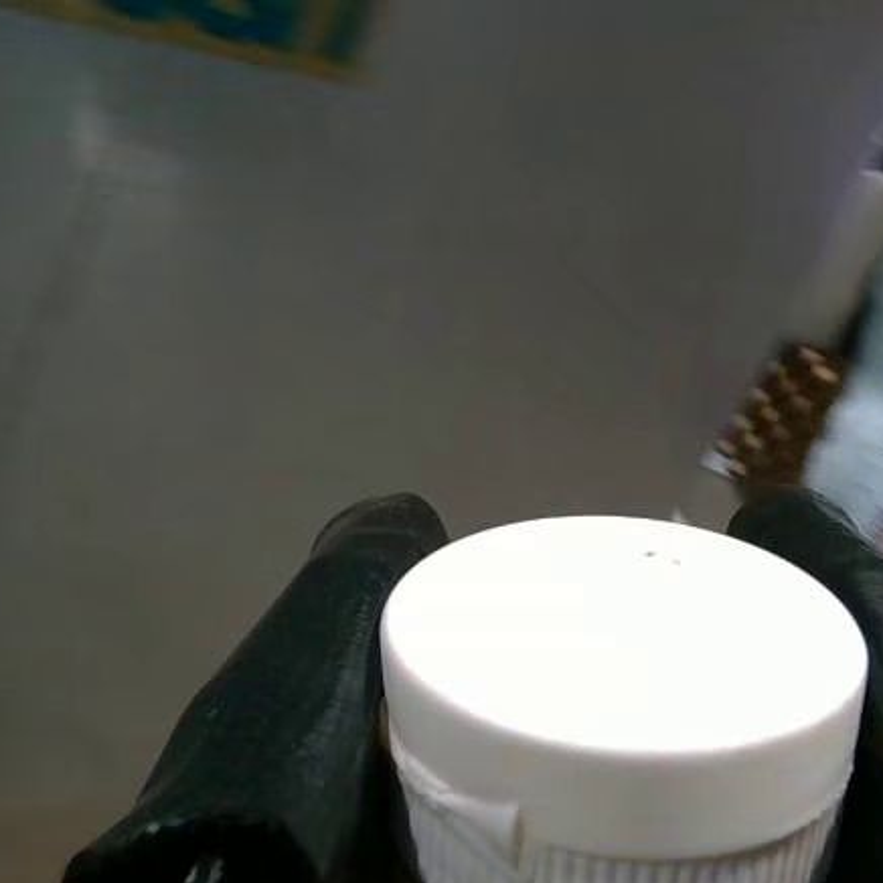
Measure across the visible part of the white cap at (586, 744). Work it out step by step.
Physical size ≈ 3.4 cm
Endpoints: (389, 744), (855, 744)
Apparent size = 855 - 389 = 466 px
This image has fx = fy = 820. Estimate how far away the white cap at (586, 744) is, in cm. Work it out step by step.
Distance from the camera = focal length · physical size / apparent size = 820 · 3.4 / 466 = 6.0 cm
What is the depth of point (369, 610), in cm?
6.9
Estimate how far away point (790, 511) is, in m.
0.09
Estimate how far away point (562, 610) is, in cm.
6.6
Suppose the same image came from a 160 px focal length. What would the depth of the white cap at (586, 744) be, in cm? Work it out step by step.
Distance from the camera = focal length · physical size / apparent size = 160 · 3.4 / 466 = 1.2 cm
